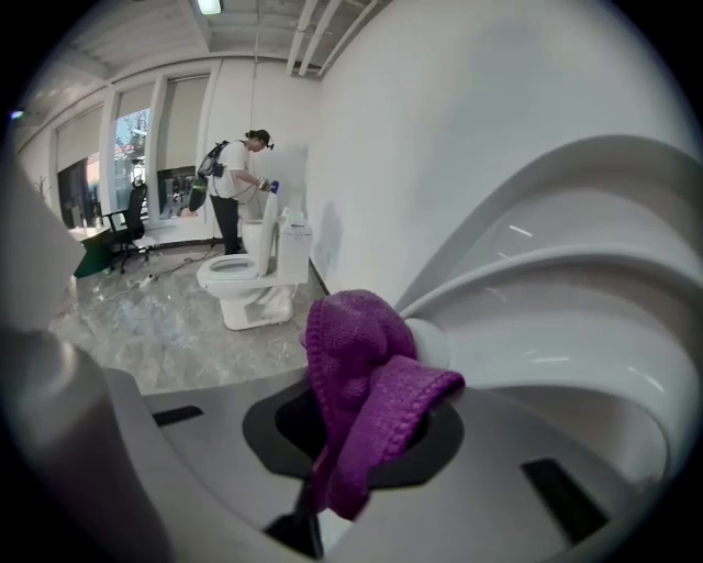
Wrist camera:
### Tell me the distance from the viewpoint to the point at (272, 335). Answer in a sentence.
The depth of the point at (272, 335) is 102.0 centimeters.

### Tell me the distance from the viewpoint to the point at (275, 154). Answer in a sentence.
The depth of the point at (275, 154) is 189.4 centimeters.

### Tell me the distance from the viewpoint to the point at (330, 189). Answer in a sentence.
The depth of the point at (330, 189) is 129.6 centimeters.

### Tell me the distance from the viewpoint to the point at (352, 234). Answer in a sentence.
The depth of the point at (352, 234) is 100.3 centimeters.

